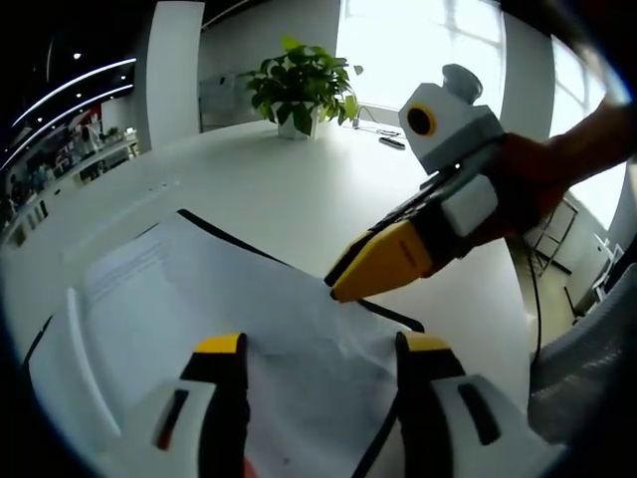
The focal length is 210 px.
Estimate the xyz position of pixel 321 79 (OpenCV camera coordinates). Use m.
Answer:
(0.001, -0.445, 0.461)

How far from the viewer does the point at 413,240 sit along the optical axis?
9.0cm

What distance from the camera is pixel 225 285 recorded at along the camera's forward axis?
150 millimetres

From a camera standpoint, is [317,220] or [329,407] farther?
[317,220]

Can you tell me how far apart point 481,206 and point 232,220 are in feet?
0.790

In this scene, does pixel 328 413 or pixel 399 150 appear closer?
pixel 328 413

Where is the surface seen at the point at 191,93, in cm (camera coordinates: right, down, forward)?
(-165.3, -185.9, 179.8)

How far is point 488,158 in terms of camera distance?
83 mm

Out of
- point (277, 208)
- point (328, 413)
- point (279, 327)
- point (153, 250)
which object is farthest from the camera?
point (277, 208)

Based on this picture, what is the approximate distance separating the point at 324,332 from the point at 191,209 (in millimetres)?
244

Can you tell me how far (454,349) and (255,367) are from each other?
0.143m

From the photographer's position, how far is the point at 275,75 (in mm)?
492

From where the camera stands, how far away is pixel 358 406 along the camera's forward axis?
8.5 cm

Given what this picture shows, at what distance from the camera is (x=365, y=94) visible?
180.5cm

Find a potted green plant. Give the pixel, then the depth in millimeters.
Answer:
[299, 89], 491 millimeters

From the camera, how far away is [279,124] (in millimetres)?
601

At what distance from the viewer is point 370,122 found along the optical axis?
1.334 m

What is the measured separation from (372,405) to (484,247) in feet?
0.843
